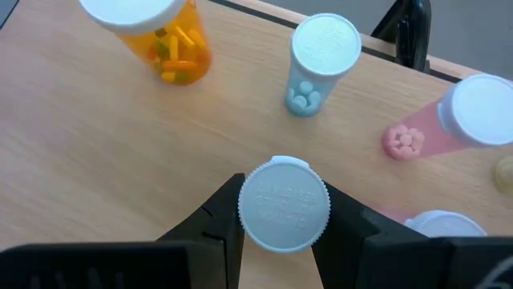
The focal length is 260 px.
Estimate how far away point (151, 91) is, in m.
0.16
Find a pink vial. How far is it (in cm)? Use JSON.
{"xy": [463, 121], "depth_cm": 9.1}
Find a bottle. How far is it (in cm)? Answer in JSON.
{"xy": [325, 41], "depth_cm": 9.9}
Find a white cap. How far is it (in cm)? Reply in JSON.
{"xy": [284, 197], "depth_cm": 7.3}
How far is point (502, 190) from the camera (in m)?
0.14
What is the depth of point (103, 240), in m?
0.15
